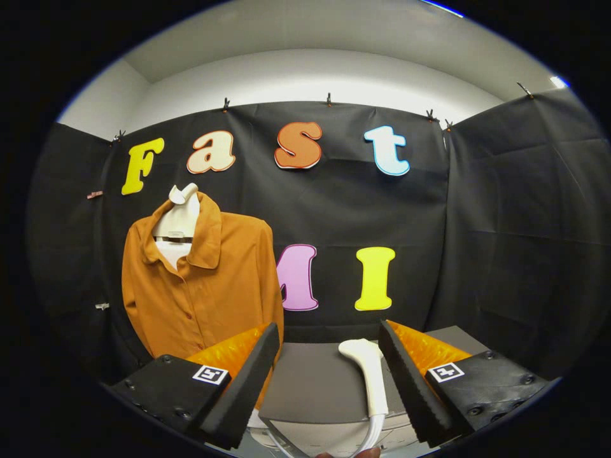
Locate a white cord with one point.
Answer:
(371, 434)

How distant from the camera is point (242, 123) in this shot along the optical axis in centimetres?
81.0

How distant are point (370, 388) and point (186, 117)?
4.485 ft

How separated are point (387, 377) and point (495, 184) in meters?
0.87

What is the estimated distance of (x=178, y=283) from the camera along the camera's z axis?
1.238 feet

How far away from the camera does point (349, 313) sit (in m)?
0.81

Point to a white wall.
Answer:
(325, 76)

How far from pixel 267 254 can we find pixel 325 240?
1.419 feet

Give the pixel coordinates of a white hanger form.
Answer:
(179,219)

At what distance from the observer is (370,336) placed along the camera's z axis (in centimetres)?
80.3

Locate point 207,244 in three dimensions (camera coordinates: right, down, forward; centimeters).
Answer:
(-19.5, 3.3, 38.0)

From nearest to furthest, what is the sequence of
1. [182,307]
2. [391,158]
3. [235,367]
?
1. [235,367]
2. [182,307]
3. [391,158]

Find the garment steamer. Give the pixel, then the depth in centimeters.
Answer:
(368, 375), 28.2 centimeters

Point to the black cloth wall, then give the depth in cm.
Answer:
(491, 242), 58.1 cm

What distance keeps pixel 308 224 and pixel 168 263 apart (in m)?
0.54

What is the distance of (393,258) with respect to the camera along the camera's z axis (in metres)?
0.81

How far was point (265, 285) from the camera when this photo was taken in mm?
389

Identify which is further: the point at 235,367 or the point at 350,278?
the point at 350,278

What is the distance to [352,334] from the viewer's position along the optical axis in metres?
0.80

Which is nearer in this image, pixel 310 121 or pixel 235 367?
pixel 235 367

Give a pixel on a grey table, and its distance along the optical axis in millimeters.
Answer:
[312, 381], 320 millimeters

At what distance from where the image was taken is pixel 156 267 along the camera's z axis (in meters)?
0.38

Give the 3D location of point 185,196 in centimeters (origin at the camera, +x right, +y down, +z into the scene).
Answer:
(-26.6, -8.2, 40.0)
